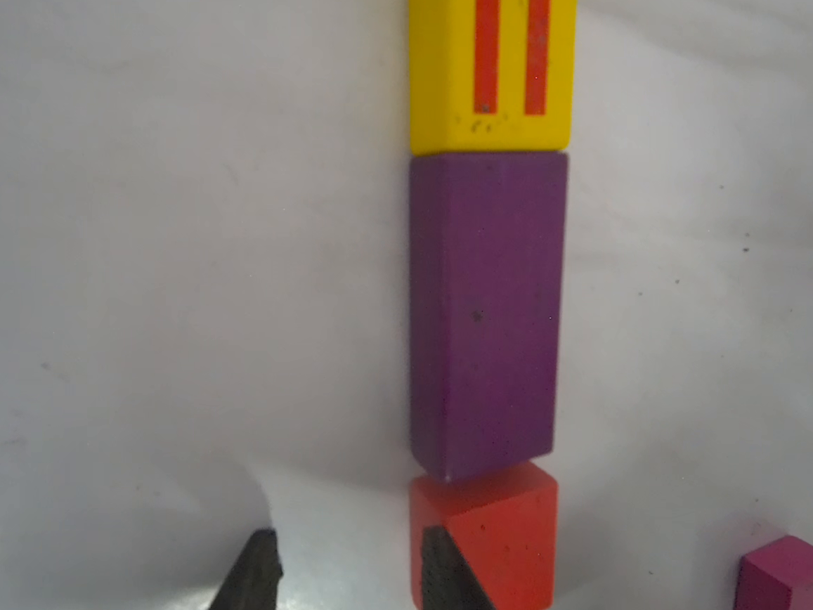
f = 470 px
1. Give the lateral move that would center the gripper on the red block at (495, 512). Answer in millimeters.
Right: 29 mm
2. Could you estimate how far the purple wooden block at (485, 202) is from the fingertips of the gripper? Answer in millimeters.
70 mm
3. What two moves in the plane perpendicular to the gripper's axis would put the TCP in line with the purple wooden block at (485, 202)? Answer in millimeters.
Right: 24 mm / up: 63 mm
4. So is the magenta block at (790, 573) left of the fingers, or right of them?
Right
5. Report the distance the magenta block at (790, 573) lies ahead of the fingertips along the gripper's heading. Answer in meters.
0.037 m
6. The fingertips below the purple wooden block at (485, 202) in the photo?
Yes
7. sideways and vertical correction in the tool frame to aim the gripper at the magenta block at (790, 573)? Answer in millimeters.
Right: 145 mm / down: 61 mm
